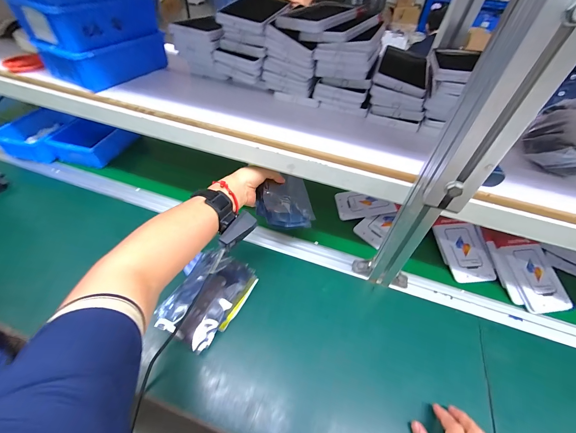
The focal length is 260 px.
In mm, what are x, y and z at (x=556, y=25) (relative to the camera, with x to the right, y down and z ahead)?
(177, -126, 174)

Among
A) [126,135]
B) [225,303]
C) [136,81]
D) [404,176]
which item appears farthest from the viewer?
[126,135]

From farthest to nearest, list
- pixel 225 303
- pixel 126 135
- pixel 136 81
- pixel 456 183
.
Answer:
pixel 126 135 → pixel 136 81 → pixel 225 303 → pixel 456 183

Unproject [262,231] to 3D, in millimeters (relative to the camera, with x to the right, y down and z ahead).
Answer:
(-58, 35, 600)

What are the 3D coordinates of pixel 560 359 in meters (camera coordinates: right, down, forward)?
(0.459, 0.240, 0.443)

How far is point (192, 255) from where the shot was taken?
38.0 centimetres

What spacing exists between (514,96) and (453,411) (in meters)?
0.396

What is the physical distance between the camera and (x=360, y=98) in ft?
1.491

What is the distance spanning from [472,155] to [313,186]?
448 mm

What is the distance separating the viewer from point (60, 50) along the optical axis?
0.419 meters

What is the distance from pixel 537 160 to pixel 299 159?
347 millimetres

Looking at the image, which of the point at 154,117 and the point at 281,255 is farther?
the point at 281,255

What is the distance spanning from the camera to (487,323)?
1.545 feet

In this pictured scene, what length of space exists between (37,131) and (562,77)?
1.026 meters

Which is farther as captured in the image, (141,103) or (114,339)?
(141,103)

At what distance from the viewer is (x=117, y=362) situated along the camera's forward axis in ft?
0.732

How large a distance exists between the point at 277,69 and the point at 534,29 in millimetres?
366

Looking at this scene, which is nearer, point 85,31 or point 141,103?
point 85,31

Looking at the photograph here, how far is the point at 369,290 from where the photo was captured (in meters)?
0.499

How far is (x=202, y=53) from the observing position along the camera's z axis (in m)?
0.494

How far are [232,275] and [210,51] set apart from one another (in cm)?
41.2

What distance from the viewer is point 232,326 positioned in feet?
1.427

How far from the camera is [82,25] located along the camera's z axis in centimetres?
40.7
